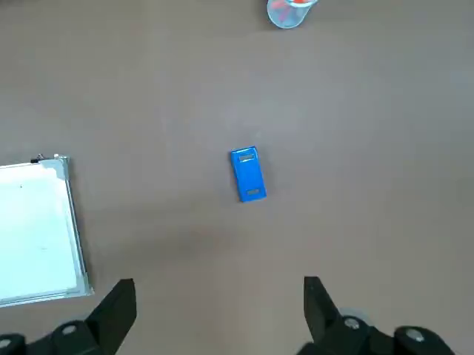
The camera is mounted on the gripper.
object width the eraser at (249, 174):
2 inches
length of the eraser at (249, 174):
4 inches
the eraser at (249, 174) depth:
23 inches
